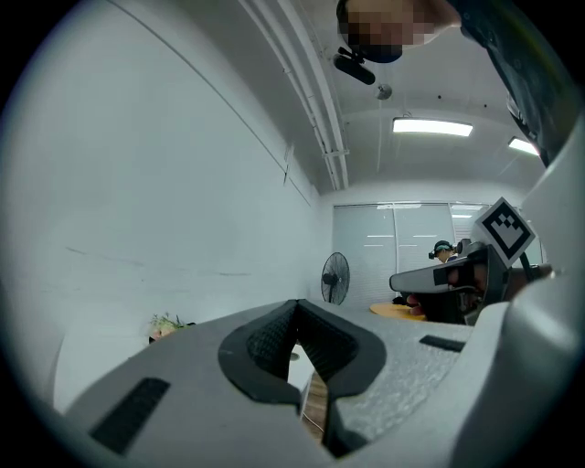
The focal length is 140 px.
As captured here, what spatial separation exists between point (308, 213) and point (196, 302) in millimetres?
1976

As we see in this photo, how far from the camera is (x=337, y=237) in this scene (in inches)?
101.44

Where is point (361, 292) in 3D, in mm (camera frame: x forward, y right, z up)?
(2100, 1151, -1026)

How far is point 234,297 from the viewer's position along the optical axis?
85.3 centimetres

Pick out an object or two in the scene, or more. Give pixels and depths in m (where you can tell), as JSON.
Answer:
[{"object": "round wooden table", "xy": [402, 311]}, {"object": "standing fan", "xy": [335, 278], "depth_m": 1.990}]

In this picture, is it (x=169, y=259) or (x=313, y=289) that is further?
(x=313, y=289)

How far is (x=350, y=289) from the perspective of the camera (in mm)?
2186

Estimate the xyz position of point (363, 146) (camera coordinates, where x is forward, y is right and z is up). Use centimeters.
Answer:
(272.9, 163.5, 203.9)

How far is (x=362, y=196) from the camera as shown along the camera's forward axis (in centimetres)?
260.9

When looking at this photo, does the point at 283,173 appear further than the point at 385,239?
No

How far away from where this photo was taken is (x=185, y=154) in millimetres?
552

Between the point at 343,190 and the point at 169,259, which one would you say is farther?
the point at 343,190

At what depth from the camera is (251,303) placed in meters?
1.00

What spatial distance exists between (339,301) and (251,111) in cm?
265.8

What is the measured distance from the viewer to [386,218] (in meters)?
2.30

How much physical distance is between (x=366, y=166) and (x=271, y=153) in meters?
2.48

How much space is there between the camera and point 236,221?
907 millimetres

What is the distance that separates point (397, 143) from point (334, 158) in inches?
71.02
